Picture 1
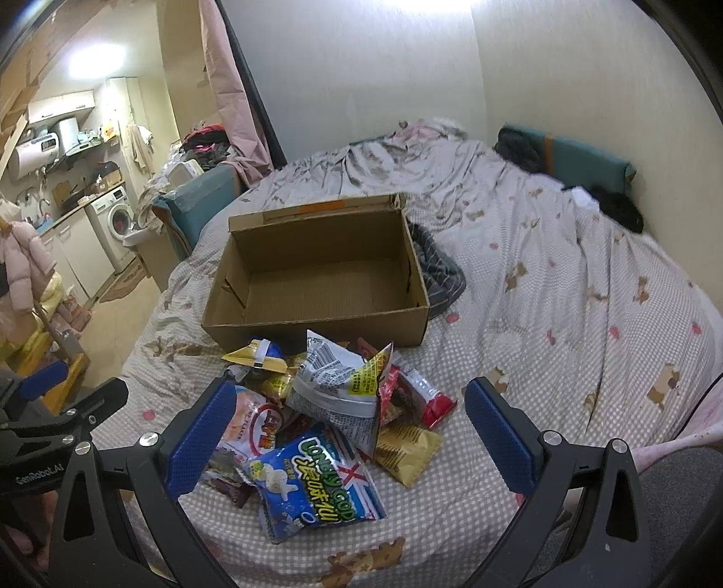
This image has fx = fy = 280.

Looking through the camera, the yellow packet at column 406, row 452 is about 23 cm away.
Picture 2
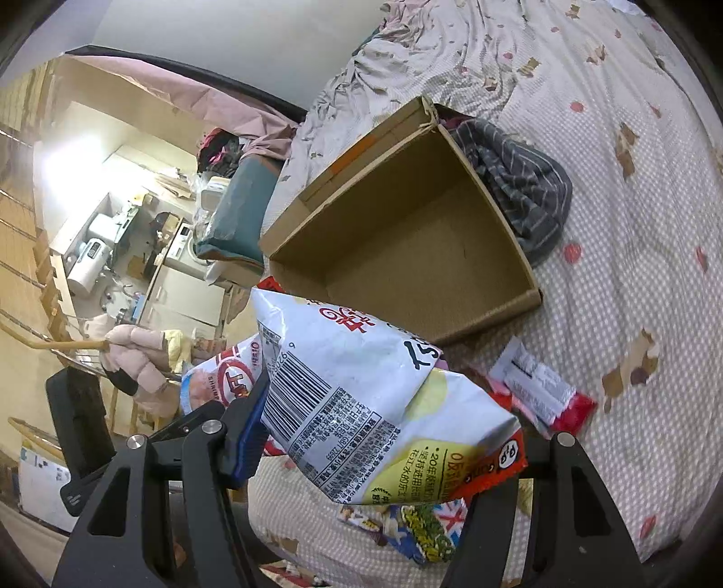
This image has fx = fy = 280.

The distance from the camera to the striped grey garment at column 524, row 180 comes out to 22 cm.
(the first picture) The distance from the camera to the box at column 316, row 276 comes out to 47 cm.
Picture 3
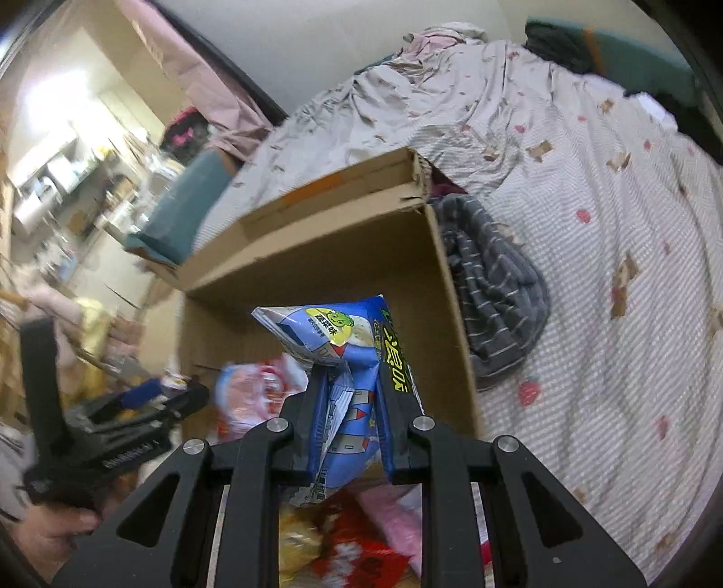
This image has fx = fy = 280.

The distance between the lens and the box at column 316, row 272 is 27 cm.
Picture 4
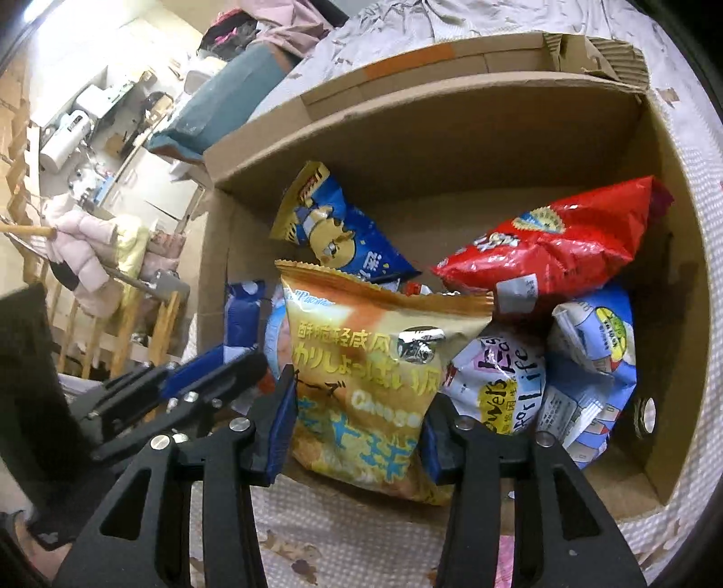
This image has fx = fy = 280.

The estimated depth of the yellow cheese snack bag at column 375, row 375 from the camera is 9 cm.
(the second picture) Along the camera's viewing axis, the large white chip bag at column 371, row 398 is 7 cm out.
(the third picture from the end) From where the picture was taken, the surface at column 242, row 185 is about 74 cm away.
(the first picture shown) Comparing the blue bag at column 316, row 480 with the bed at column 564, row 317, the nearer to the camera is the blue bag.
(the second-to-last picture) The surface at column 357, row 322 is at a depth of 12 cm.
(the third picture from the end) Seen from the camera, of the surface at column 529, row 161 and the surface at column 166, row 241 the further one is the surface at column 166, row 241.
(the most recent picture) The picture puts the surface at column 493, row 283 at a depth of 8 cm.
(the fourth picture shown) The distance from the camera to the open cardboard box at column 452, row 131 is 12 cm.
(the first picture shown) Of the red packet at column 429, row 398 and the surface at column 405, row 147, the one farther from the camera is the surface at column 405, row 147.
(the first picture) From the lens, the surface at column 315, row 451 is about 21 cm away.
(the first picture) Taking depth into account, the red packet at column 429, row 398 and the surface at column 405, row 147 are 135 cm apart.
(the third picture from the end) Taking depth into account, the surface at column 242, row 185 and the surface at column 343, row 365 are 82 cm apart.
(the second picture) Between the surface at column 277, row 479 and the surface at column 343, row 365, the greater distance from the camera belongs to the surface at column 277, row 479.
